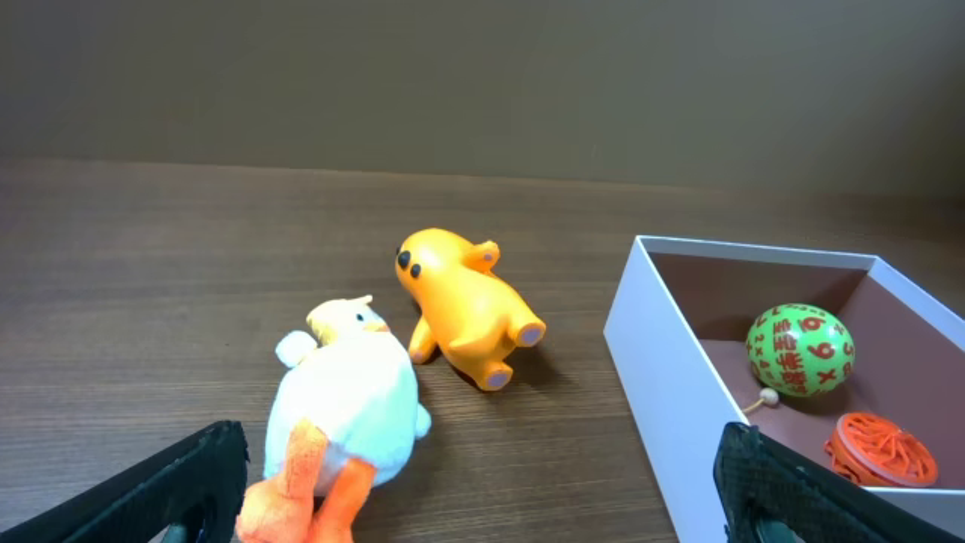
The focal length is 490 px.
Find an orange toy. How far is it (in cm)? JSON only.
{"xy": [477, 322], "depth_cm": 30.6}
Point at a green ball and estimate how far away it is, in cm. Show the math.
Position in the image: (799, 338)
Endpoints: (800, 305), (800, 395)
Size in pixels = 395 - 305 = 90 px
Real size: about 6.2 cm
Depth = focal length * real size / size in pixels = 490 * 6.2 / 90 = 33.8 cm
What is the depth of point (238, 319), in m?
0.361
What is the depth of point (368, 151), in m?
0.586
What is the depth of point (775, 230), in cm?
60.1
